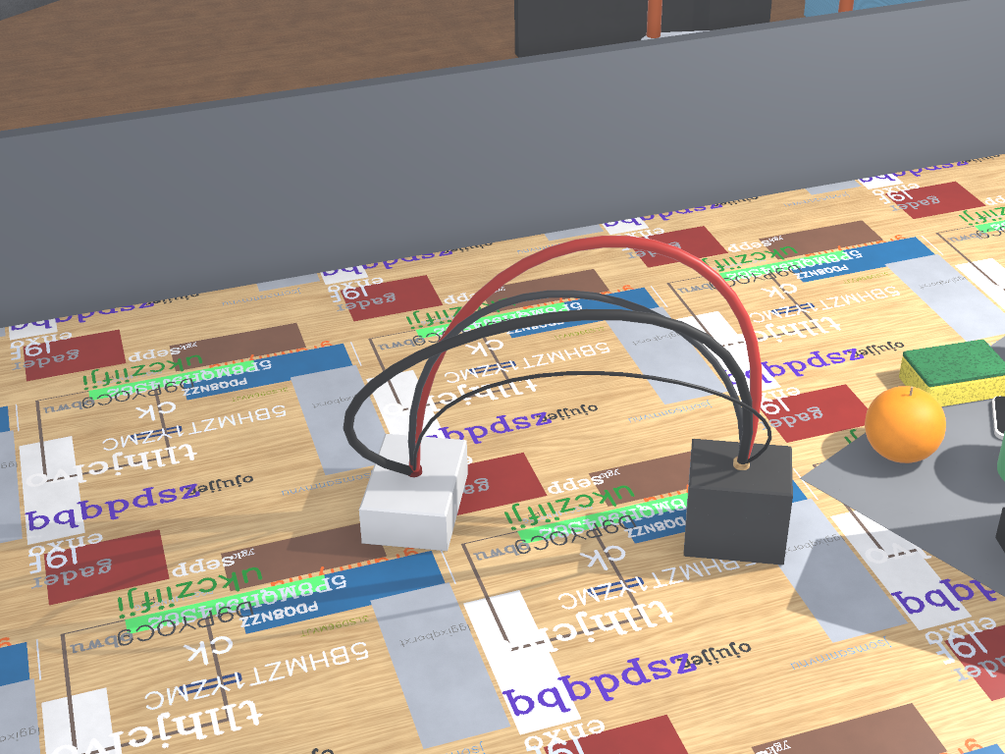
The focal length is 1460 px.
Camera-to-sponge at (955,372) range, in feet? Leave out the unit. 5.2
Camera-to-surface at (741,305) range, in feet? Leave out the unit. 4.4
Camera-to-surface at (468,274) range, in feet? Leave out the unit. 6.0
